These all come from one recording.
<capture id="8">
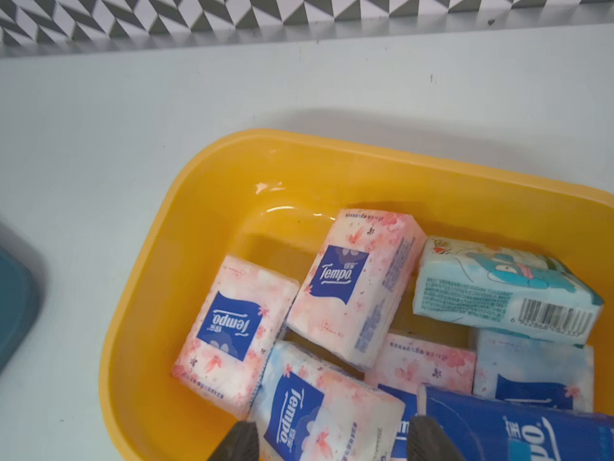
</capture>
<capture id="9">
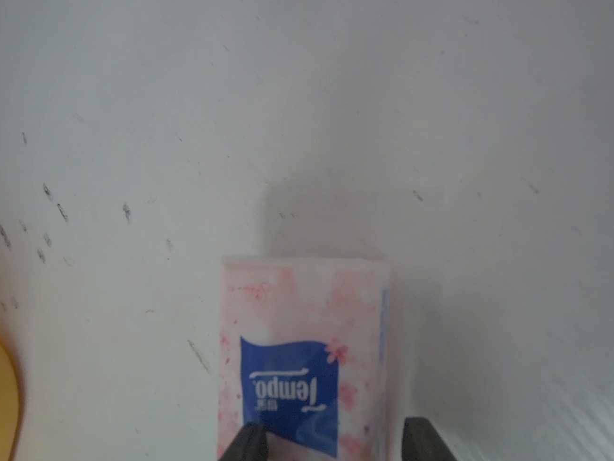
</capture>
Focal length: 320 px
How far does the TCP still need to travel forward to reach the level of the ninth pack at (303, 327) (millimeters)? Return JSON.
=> {"result_mm": 6}
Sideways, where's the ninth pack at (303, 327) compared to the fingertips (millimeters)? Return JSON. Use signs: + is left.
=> {"left_mm": 5}
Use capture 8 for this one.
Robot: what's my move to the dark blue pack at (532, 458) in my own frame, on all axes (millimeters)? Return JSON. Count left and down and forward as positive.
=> {"left_mm": -77, "down_mm": 26, "forward_mm": 8}
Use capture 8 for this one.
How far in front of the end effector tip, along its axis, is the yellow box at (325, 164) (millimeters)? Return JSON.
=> {"result_mm": 113}
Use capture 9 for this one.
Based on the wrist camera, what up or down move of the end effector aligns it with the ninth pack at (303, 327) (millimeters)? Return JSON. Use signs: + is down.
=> {"down_mm": -31}
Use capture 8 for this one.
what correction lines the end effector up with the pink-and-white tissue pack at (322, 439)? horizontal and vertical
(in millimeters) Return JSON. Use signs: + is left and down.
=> {"left_mm": -3, "down_mm": 43}
